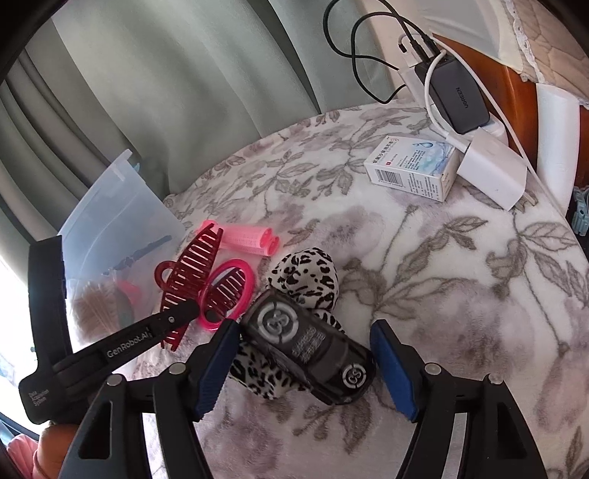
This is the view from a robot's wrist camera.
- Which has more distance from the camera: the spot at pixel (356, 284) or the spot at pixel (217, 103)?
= spot at pixel (217, 103)
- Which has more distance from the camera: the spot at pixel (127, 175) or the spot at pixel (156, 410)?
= spot at pixel (127, 175)
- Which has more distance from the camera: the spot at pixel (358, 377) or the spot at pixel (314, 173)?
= spot at pixel (314, 173)
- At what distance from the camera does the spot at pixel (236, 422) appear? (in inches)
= 5
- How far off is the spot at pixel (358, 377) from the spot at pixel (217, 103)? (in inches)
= 17
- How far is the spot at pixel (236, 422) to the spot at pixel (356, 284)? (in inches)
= 5
